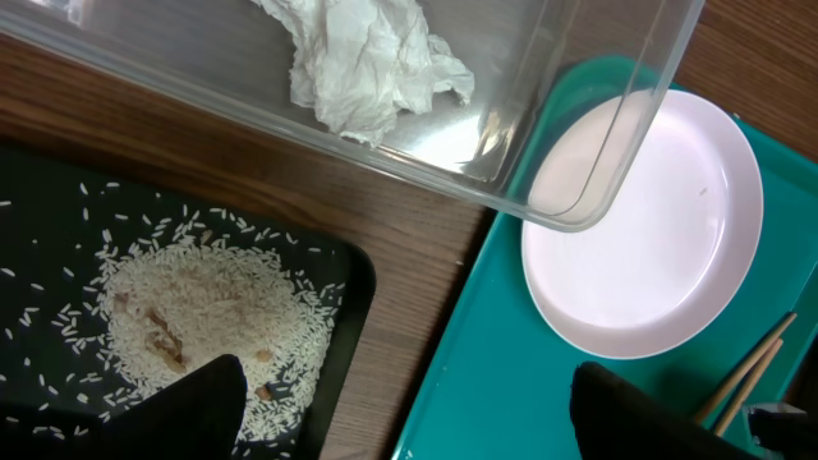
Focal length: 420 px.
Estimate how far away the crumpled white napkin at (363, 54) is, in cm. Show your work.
Actual size ≈ 7.7 cm
Edges: (290, 82), (429, 29)
Size in the image = √((429 - 290)² + (82 - 29)²) = 149 px
Depth = focal length × actual size / size in the image = 420 × 7.7 / 149 = 21.7 cm
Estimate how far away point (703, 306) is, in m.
0.314
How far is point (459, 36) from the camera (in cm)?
25.3
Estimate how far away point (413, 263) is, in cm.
27.7
